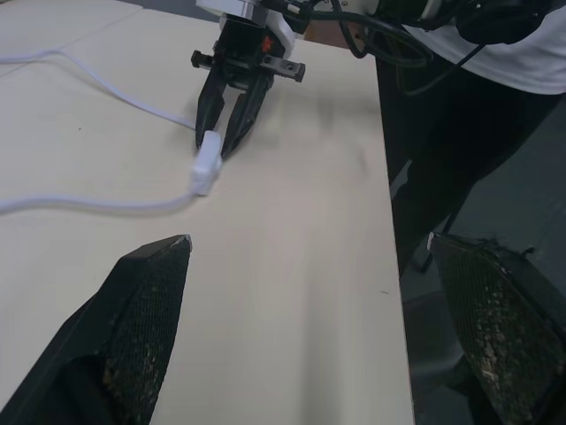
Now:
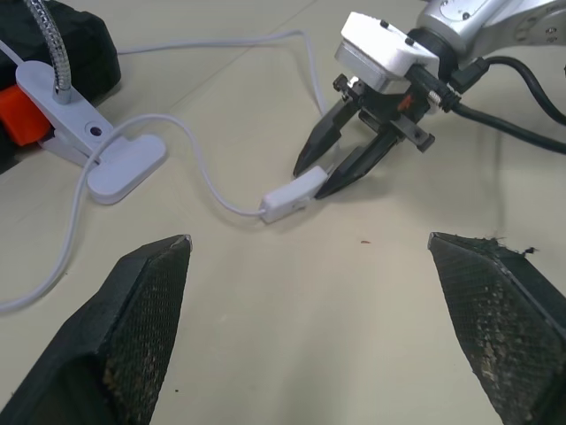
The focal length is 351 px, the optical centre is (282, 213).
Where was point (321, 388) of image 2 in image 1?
out of view
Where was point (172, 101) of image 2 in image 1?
out of view
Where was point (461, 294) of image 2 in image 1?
on the gripper
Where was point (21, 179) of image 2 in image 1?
out of view
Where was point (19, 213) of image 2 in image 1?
out of view
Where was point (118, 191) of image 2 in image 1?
out of view
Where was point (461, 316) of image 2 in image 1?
on the gripper
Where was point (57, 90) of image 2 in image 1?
out of view
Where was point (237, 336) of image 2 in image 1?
out of view
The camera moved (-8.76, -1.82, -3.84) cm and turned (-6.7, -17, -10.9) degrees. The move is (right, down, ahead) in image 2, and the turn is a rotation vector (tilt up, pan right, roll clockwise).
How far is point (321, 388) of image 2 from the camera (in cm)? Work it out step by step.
Same point in image 1: out of view, so can't triangulate
Depth by eye ≈ 19.4 cm
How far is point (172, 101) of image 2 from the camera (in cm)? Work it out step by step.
Same point in image 1: out of view, so can't triangulate
Depth by eye ≈ 34.5 cm
